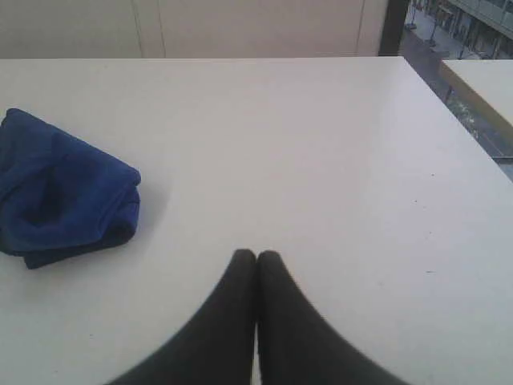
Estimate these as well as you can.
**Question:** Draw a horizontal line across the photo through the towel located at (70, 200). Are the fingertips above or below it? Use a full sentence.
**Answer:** In the photo, the fingertips are below the towel located at (70, 200).

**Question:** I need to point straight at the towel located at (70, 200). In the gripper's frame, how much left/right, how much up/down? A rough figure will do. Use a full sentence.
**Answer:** Aligning the claw with the towel located at (70, 200) in the end effector's frame takes 14 centimeters left and 5 centimeters down.

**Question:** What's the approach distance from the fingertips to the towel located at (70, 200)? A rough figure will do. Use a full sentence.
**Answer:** The fingertips would draw even with the towel located at (70, 200) after a forward move of 18 centimeters.

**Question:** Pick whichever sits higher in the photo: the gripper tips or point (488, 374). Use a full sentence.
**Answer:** The gripper tips are higher in the photo.

